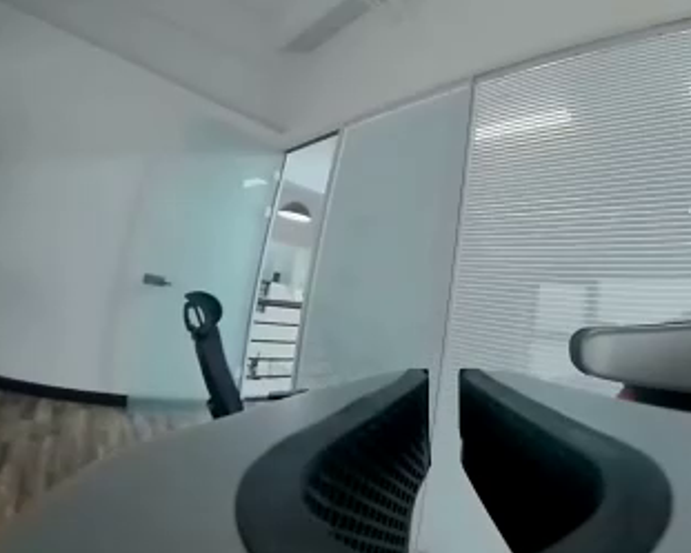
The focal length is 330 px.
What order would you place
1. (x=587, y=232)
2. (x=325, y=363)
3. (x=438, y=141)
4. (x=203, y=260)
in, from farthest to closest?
(x=203, y=260) > (x=325, y=363) > (x=438, y=141) > (x=587, y=232)

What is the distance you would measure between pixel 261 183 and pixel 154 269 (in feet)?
3.804

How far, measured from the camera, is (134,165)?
2451 mm

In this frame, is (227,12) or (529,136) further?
(227,12)

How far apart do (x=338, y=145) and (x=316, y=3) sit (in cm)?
144.9

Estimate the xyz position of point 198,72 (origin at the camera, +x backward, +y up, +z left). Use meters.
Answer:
(-2.635, 1.729, 1.397)

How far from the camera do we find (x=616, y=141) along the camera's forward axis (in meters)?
0.874

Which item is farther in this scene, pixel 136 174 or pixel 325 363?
pixel 136 174

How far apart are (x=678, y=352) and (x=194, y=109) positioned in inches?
127.94

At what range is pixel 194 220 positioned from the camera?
108.52 inches

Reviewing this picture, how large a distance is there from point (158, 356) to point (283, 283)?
4.167ft

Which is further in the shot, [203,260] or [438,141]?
[203,260]

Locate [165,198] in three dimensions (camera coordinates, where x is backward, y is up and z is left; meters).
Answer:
(-2.614, 0.569, 1.465)

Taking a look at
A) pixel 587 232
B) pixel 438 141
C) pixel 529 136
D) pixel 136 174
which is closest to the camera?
pixel 587 232

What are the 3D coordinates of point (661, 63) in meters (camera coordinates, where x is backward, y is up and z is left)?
(-0.706, 0.754, -1.129)

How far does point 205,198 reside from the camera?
278.2 cm

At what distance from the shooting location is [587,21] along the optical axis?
0.917 m

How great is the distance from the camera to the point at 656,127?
754mm

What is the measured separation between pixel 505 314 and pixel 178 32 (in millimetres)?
3378

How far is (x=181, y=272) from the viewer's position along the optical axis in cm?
274.2

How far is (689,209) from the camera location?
2.246 feet

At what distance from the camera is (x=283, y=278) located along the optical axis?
10.886 feet

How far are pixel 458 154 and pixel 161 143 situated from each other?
2368 millimetres
